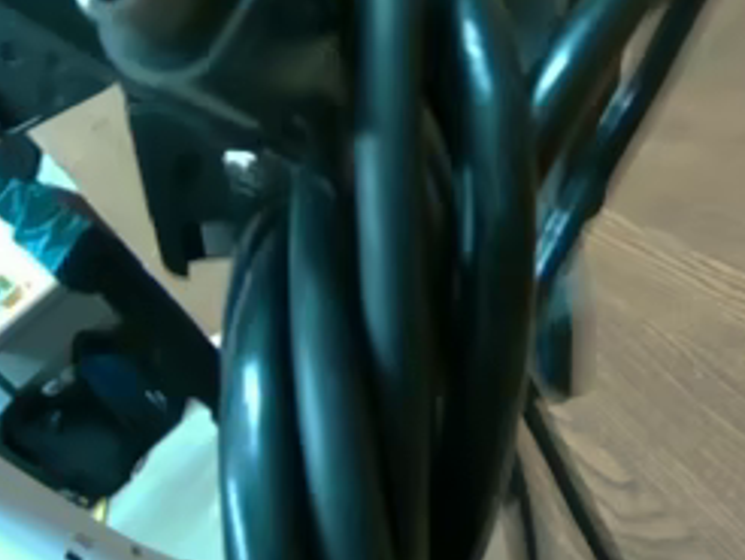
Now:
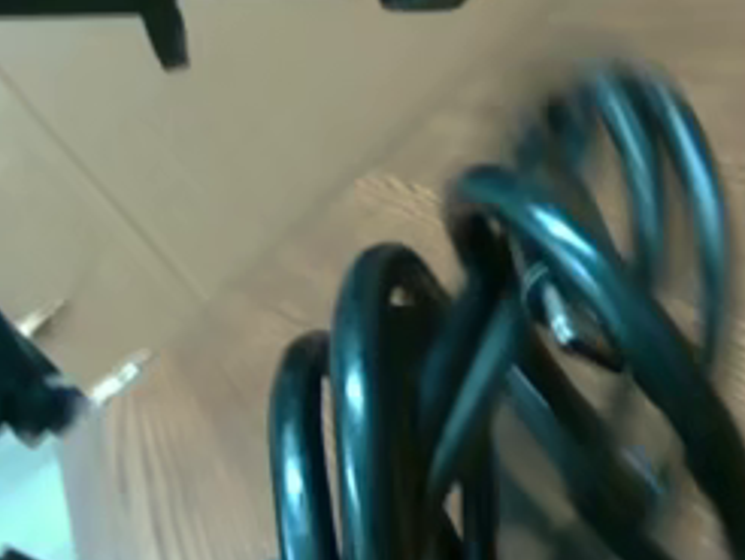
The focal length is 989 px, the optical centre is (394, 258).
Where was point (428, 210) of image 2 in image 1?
[614, 233]
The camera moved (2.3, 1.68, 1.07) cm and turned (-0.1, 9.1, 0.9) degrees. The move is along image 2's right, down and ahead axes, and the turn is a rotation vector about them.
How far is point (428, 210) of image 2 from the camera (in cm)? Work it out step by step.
In image 1: (614, 233)
Lens distortion: small
Without the rotation = (614, 233) rotated by (0.1, -9.1, -0.9) degrees = (453, 230)
Disparity in x = 453 - 428 = 25 px
Pixels from centre = 453 - 394 = 59 px
Depth = (focal length × move right - pixels from centre × move ahead) / disparity = (989 × 2.3 - 59 × 1.07) / 25 = (2274.7 - 63.13) / 25 = 2211.57 / 25 = 88.5 cm
